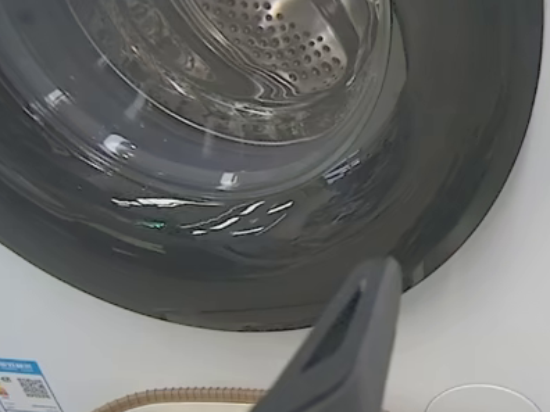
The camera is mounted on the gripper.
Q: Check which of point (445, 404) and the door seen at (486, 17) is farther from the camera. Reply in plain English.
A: Of point (445, 404) and the door seen at (486, 17), the one with the larger depth is point (445, 404).
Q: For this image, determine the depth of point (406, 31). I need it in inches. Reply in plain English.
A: The distance between the lens and point (406, 31) is 15.6 in.
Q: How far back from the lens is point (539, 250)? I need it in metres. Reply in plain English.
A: From where the picture was taken, point (539, 250) is about 0.460 m away.
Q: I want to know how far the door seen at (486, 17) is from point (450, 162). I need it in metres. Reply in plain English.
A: As the crow flies, the door seen at (486, 17) to point (450, 162) is 0.096 m.
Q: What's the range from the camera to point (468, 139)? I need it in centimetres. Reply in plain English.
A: The distance between the lens and point (468, 139) is 39.2 cm.
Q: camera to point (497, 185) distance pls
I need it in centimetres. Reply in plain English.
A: Point (497, 185) sits 39.1 cm from the camera.
